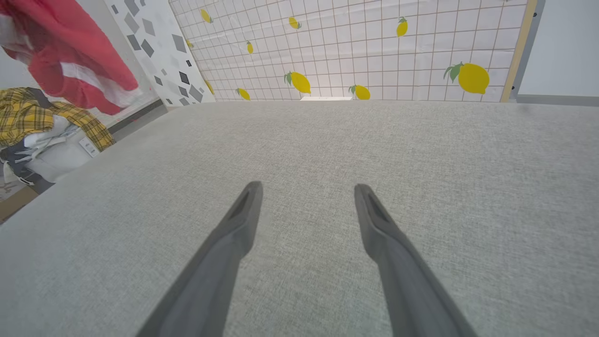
the surface at (365, 323) or the surface at (271, 178) farther away	surface at (271, 178)
depth offset the surface at (449, 41) relative to the surface at (249, 173) (centimetres)	38
estimated 3D distance, the surface at (449, 41) to the surface at (365, 323) (centimetres)	77
spatial distance the surface at (159, 158) to the surface at (398, 122) (centimetres)	33
the surface at (319, 203) depth (from camera) (centimetres)	20
which nearer the surface at (159, 158) vs the surface at (398, 122)	surface at (398, 122)
